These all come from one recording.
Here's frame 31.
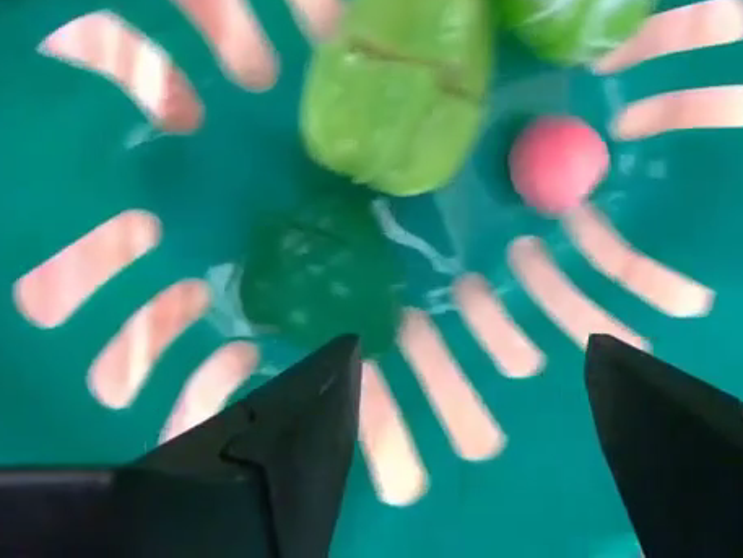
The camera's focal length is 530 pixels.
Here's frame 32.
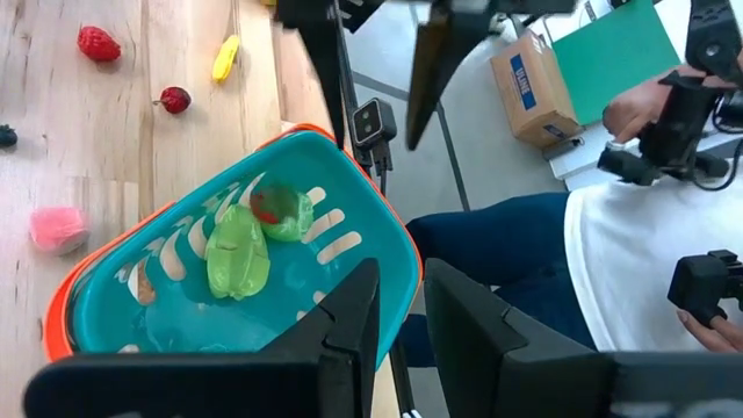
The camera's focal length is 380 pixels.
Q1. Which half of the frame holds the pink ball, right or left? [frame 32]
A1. left

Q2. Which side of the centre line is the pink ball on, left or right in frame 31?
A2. right

